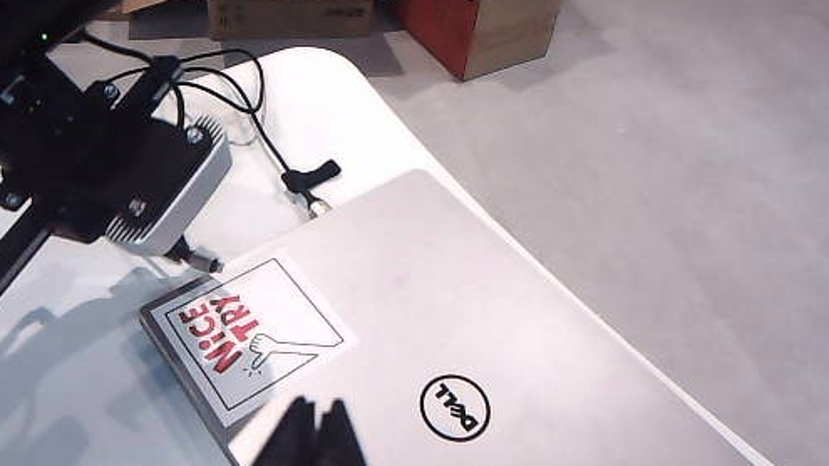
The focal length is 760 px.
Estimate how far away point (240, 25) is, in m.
1.829
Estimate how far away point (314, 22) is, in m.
1.889
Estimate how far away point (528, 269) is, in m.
0.512
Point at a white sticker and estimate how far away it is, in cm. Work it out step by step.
Pixel: (255, 329)
Endpoints: (189, 371), (312, 292)
Apparent span = √((312 − 189)² + (371 − 292)²) = 146 px
Physical span ≈ 8.6 cm
Depth = focal length × physical span ÷ apparent span = 760 × 8.6 ÷ 146 = 44.8 cm
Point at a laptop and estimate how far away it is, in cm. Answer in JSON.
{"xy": [508, 418], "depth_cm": 43.0}
